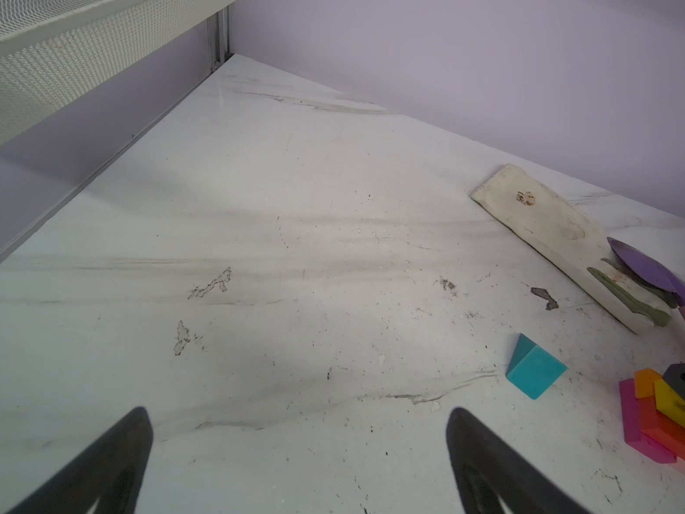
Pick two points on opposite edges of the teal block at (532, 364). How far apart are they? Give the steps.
Actual size: about 4.0 cm
Edge pixels: (516, 386), (544, 350)
Apparent size = sqrt((544 - 516)^2 + (386 - 350)^2) = 46 px
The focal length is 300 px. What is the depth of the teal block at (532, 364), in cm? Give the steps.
Distance = focal length * actual size / apparent size = 300 * 4.0 / 46 = 26.1 cm
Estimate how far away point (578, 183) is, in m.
0.489
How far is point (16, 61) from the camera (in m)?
0.129
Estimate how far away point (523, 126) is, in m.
0.485
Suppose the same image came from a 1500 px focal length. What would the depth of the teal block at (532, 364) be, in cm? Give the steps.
Distance = focal length * actual size / apparent size = 1500 * 4.0 / 46 = 130.4 cm
